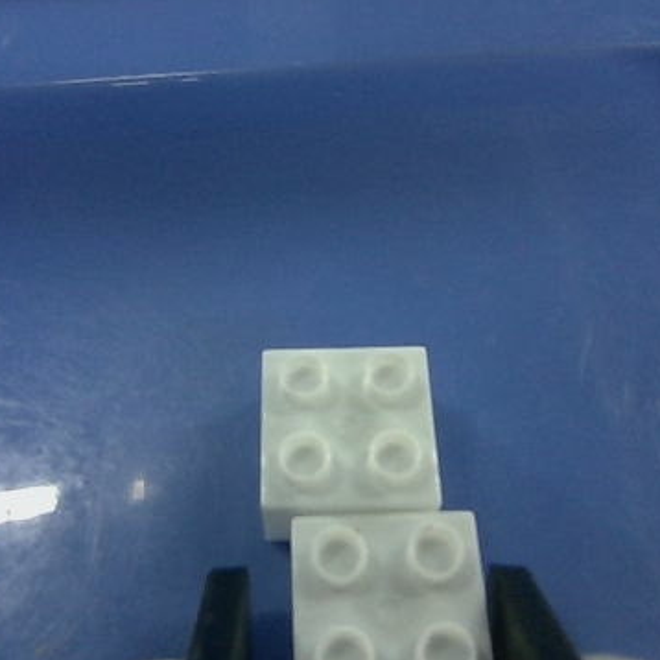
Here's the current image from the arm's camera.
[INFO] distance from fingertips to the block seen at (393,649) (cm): 2.7
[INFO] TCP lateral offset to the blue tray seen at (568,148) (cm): 5.5 to the right
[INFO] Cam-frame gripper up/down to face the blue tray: up
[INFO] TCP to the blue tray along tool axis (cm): 6.8
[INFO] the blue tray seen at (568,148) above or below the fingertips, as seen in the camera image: above
